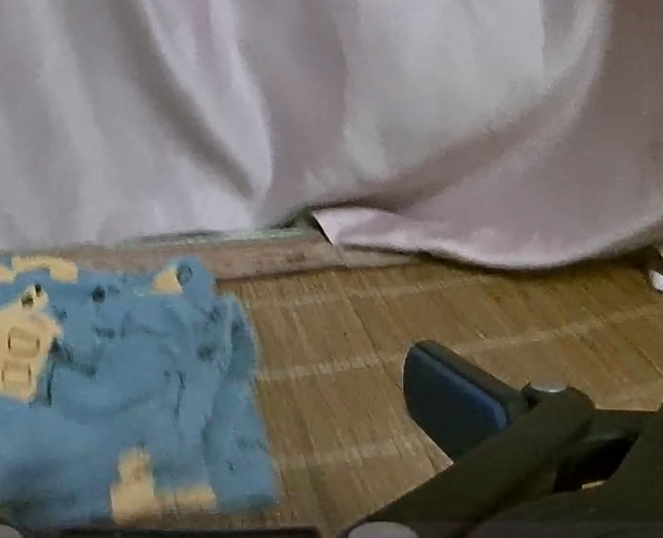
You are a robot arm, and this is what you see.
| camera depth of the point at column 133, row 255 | 43 centimeters |
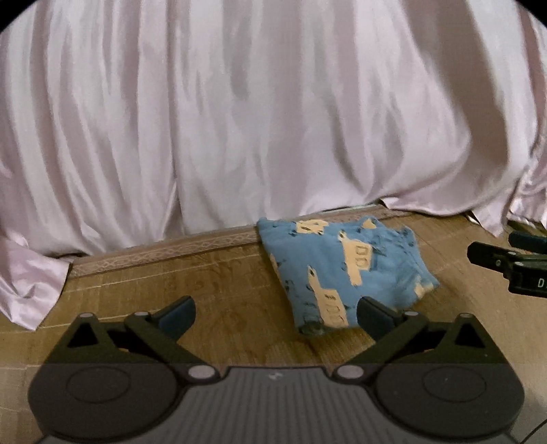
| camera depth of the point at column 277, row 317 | 27 centimeters |
